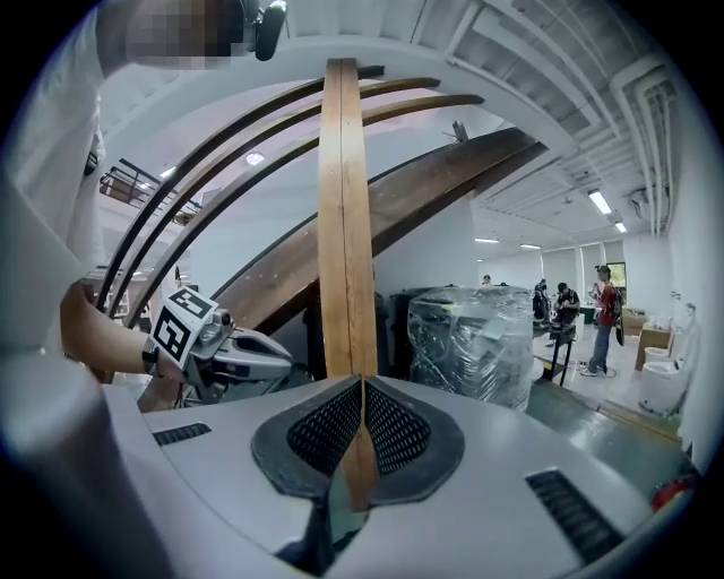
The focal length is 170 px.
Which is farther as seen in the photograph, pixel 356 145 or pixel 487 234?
pixel 487 234

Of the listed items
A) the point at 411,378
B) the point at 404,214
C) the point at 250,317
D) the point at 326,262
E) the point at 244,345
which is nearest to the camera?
the point at 244,345

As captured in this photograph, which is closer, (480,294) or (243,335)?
(243,335)

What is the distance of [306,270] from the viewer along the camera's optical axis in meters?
0.601

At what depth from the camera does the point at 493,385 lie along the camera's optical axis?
0.654 metres

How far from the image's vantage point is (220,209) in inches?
19.12

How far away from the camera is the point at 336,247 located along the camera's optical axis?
461mm

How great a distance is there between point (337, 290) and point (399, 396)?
39.6 cm

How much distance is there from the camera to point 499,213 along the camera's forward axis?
2922mm

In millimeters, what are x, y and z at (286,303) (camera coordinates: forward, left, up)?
(599, 286, -45)

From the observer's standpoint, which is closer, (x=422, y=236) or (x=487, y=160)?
(x=487, y=160)

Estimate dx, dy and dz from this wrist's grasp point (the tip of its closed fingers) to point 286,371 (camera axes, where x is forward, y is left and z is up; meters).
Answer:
(0.102, 0.098, -0.056)

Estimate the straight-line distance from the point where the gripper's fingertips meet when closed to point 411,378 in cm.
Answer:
110.5

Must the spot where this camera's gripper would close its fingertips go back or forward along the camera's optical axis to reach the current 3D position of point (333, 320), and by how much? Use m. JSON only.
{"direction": "forward", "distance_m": 0.356}

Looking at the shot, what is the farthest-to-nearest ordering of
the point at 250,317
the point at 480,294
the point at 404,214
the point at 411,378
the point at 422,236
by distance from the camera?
the point at 422,236
the point at 411,378
the point at 480,294
the point at 404,214
the point at 250,317

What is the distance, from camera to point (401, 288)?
1.907 meters

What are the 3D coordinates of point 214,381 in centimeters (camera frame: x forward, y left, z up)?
(17.8, 21.1, -12.7)

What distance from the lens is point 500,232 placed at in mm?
3387

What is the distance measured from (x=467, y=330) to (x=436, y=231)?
1676mm

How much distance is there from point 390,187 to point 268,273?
591 millimetres

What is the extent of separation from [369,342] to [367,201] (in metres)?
0.407

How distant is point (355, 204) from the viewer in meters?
0.464

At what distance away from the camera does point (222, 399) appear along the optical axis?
7.26 inches

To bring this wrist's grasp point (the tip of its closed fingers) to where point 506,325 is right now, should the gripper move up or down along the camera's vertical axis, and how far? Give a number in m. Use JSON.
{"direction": "down", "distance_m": 0.100}

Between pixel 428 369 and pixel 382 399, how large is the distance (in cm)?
94.7

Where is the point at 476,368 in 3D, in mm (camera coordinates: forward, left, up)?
(660, -513, -349)

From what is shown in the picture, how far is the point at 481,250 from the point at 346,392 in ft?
15.252
